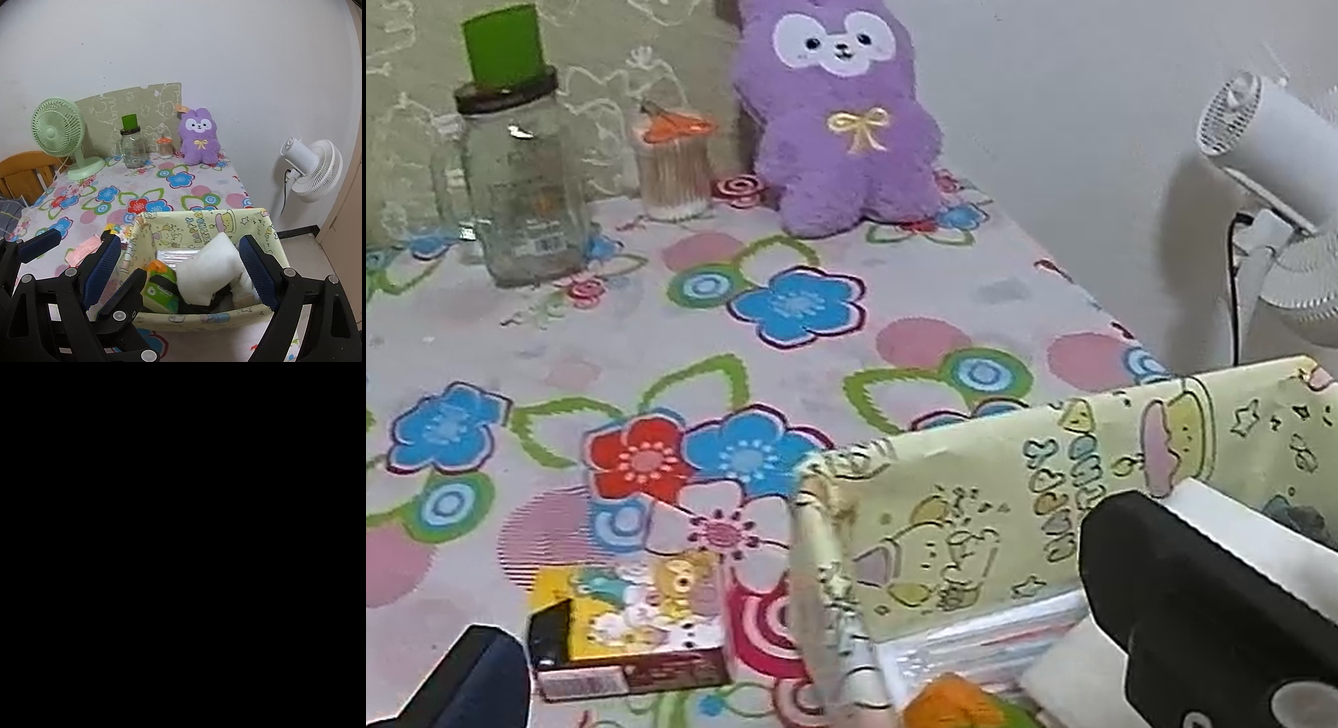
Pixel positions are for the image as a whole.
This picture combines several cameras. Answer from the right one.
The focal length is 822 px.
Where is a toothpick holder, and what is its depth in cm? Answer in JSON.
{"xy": [671, 162], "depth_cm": 57.2}
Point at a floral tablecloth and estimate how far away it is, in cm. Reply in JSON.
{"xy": [578, 328], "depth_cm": 48.3}
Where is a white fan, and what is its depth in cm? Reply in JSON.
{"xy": [1337, 207], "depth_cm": 64.6}
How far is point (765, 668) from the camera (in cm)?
28.9
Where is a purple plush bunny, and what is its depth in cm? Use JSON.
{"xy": [845, 101], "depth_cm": 54.3}
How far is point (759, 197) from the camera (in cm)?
62.8
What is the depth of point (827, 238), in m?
0.568
